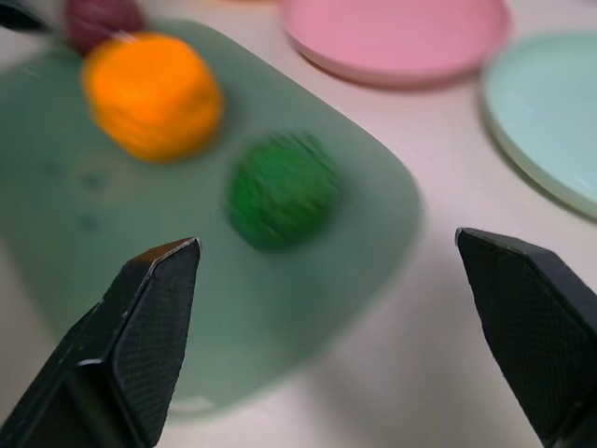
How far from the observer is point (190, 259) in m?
0.09

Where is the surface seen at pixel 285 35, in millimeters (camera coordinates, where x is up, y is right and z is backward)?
(168, -7, -326)

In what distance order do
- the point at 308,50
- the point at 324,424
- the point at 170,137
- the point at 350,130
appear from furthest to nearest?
the point at 308,50 > the point at 350,130 > the point at 170,137 > the point at 324,424

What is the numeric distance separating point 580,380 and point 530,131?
0.779 feet

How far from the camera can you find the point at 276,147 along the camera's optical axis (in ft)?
0.58

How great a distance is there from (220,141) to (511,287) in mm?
202

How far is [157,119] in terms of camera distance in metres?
0.19

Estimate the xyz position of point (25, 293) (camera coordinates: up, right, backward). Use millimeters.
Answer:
(-35, -136, -184)

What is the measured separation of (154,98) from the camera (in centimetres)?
18.8

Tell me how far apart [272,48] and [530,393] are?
0.31 meters

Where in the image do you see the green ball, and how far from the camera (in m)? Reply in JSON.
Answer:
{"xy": [284, 190], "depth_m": 0.167}

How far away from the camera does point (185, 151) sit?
21.3 cm

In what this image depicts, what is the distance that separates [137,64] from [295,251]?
0.432 feet

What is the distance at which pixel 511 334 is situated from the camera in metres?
0.08

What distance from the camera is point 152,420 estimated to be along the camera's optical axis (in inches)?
2.66

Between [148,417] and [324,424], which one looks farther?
[324,424]

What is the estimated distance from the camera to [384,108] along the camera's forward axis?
0.887 feet

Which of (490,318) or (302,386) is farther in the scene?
(302,386)
